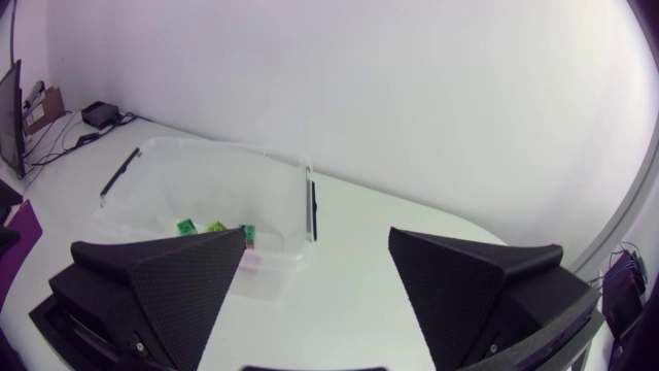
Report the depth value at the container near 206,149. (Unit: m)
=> 0.334 m
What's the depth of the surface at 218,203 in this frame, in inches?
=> 15.3 in
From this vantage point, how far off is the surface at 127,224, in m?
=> 0.253 m
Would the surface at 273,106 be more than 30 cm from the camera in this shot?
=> yes
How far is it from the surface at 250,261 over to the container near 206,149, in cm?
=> 20.8 cm
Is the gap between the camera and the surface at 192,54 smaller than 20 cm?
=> no
